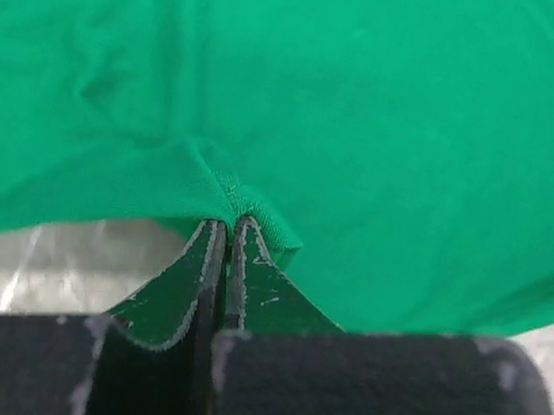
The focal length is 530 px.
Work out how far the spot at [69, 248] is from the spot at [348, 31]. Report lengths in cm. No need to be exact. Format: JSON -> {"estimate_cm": 23}
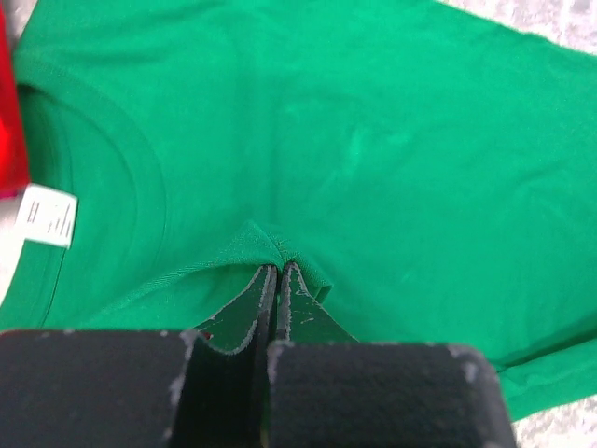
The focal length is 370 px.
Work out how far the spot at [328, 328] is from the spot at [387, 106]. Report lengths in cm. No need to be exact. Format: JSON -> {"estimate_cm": 28}
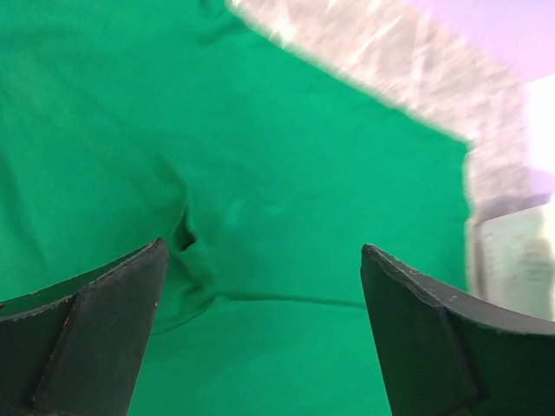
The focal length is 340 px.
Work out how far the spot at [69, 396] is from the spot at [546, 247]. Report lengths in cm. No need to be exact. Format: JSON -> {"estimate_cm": 47}
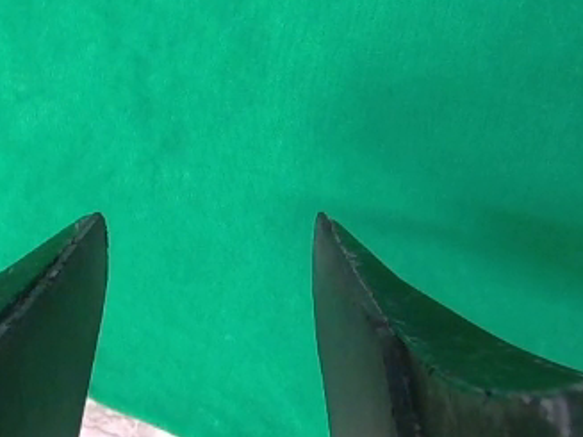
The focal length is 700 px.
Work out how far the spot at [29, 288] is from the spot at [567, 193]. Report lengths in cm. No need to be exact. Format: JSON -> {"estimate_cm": 14}
